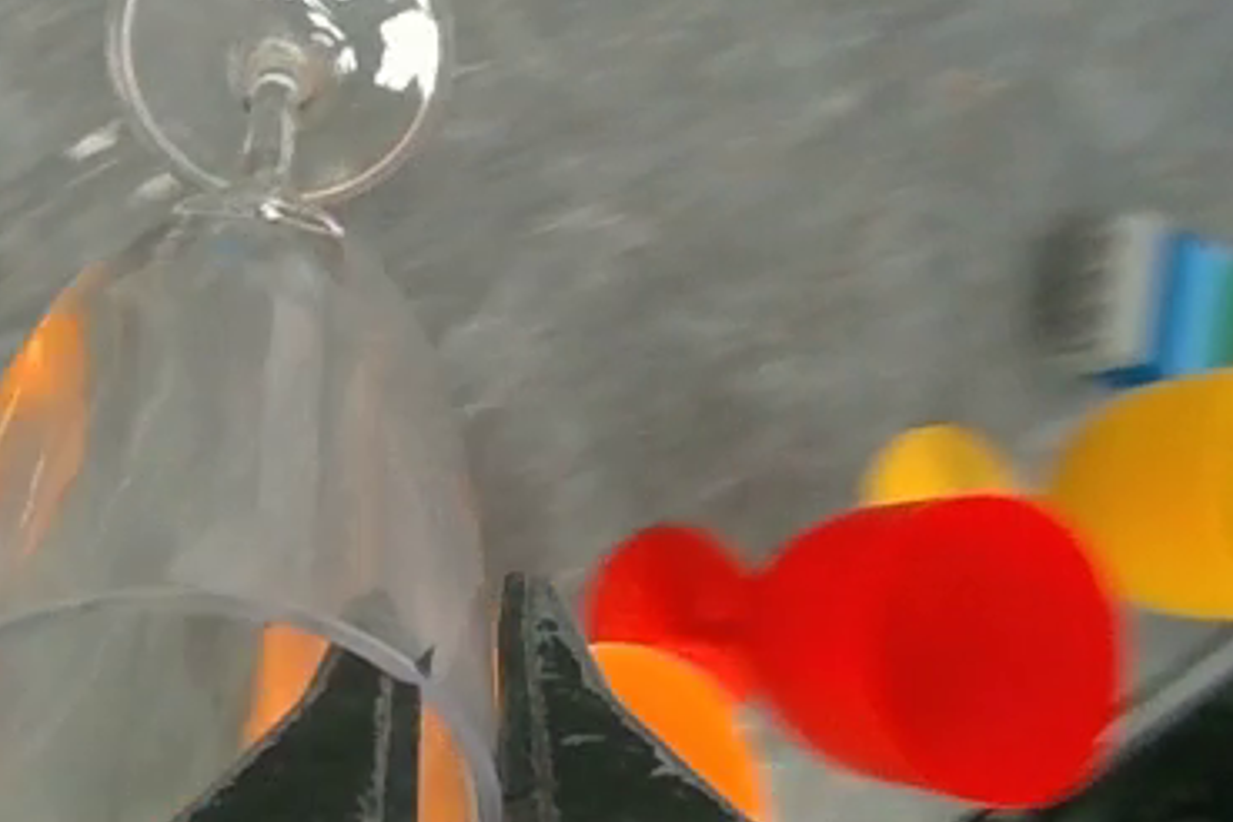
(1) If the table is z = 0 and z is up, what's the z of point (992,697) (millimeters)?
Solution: 150 mm.
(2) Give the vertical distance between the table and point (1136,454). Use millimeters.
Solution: 127 mm.
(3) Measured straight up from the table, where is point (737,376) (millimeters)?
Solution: 0 mm.
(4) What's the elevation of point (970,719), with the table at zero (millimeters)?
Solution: 149 mm.
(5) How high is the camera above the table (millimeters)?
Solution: 453 mm.
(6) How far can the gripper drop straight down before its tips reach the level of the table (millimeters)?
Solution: 314 mm.
